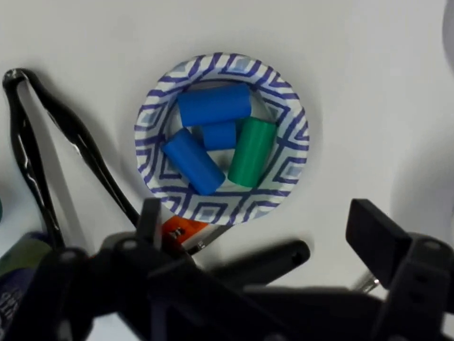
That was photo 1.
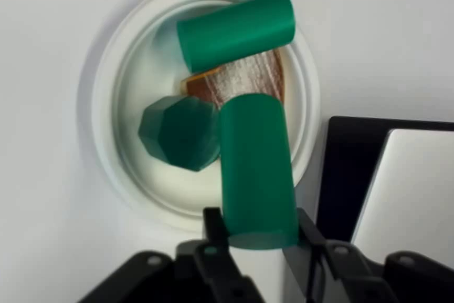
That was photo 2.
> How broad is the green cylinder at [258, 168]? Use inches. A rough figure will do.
1in
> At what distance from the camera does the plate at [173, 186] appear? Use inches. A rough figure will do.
10in
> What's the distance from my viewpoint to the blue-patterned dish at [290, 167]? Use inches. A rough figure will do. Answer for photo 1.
12in
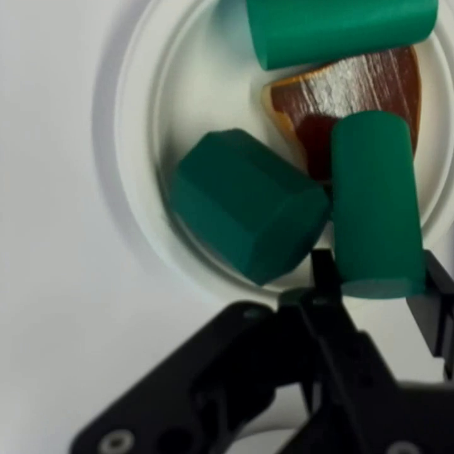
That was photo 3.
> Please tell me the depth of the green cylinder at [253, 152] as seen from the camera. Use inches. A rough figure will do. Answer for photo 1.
12in
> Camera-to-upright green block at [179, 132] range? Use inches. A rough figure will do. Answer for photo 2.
8in
